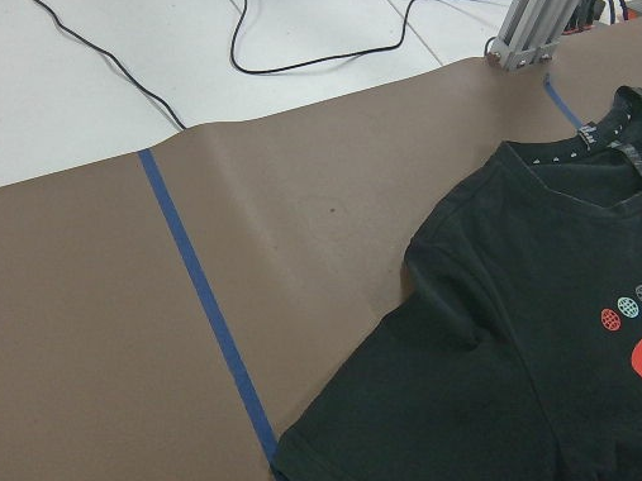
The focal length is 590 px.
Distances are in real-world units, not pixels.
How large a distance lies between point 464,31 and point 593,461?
1.986 ft

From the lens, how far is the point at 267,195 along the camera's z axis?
48.4cm

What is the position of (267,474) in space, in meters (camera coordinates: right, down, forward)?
(-0.033, 0.144, 0.371)

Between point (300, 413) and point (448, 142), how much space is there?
28.4 cm

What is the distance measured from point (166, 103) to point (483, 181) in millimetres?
370

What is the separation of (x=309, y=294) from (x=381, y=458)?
12.6 centimetres

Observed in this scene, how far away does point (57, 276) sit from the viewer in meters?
0.428

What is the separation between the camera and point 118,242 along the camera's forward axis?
1.467 feet

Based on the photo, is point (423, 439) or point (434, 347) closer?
point (423, 439)

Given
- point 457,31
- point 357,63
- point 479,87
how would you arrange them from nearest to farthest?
point 479,87, point 357,63, point 457,31

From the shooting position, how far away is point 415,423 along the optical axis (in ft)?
1.287

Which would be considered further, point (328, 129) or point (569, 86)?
point (569, 86)

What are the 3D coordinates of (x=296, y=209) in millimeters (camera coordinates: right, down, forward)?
(-20, -25, 481)

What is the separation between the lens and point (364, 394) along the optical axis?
0.400 m

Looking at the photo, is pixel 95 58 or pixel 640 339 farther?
pixel 95 58

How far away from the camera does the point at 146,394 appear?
390 millimetres

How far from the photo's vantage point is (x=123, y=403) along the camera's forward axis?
38.5 cm

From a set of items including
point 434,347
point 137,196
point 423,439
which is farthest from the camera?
point 137,196

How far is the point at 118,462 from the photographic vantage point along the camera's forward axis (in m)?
0.366

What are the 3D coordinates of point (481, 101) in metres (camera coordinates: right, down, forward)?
(0.159, -0.137, 0.573)

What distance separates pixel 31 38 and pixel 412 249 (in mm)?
538

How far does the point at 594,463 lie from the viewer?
388mm

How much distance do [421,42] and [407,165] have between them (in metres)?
0.334
